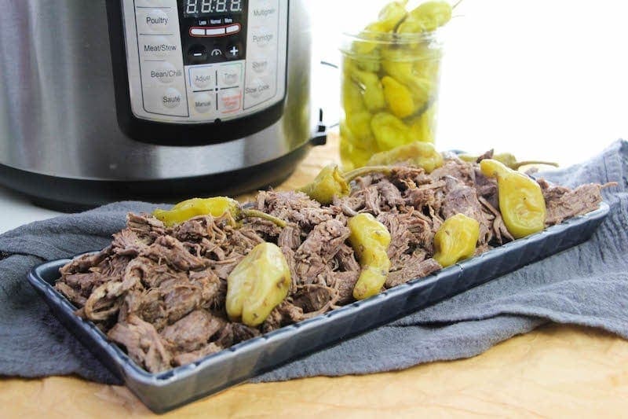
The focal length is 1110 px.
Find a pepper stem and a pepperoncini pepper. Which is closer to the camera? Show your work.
Pepper stem: pixel (532, 162), depth ~ 82.0 cm
Pepperoncini pepper: pixel (210, 209), depth ~ 69.5 cm
Comparison: 69.5 < 82.0
Answer: pepperoncini pepper
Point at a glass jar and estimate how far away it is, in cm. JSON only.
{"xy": [387, 92], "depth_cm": 86.4}
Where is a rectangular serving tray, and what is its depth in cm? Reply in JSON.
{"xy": [311, 328], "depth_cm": 61.5}
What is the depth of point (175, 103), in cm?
77.2
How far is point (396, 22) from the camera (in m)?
0.86
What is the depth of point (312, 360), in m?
0.64
